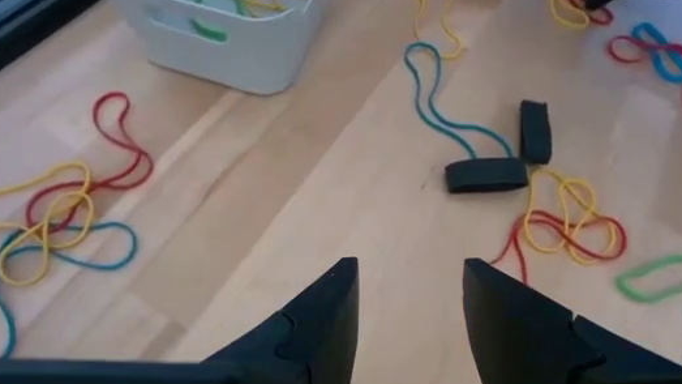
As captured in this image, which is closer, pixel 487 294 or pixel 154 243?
pixel 487 294

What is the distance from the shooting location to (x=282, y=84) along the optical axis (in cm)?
33.0

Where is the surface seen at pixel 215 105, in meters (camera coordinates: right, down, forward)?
(-0.095, -0.066, 0.329)

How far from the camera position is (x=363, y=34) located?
0.38m

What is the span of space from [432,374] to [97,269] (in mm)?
215

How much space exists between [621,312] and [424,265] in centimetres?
13.9

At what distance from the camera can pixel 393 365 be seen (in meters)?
0.25

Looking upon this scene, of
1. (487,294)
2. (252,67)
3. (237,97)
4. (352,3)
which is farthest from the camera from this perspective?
(352,3)

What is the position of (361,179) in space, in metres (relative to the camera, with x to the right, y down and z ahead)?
(0.016, -0.009, 0.309)

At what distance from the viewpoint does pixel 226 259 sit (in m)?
0.27

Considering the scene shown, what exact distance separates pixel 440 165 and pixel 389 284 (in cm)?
10.3

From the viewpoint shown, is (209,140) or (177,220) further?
(209,140)

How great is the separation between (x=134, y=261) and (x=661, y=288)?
359 mm

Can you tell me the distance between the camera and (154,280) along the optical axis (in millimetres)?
263

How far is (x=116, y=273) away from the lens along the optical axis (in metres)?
0.26

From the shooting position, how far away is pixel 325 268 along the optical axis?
0.28 m

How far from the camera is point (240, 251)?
0.28 m

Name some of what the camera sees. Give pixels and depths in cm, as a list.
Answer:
- bin (219, 18): 27.0 cm
